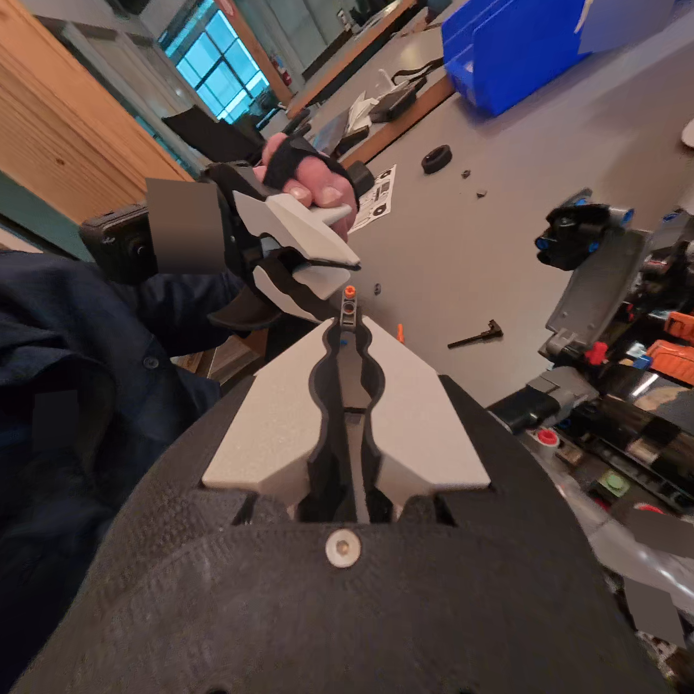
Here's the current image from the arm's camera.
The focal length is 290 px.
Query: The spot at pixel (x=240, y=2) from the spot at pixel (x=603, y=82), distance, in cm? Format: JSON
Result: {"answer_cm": 741.3}
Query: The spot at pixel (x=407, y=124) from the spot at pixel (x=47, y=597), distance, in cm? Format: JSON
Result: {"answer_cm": 78.9}
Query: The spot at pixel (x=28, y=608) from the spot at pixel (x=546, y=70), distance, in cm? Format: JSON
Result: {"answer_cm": 70.2}
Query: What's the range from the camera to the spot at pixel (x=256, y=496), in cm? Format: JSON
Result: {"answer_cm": 6.2}
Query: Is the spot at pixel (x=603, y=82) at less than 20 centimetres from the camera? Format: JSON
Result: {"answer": false}
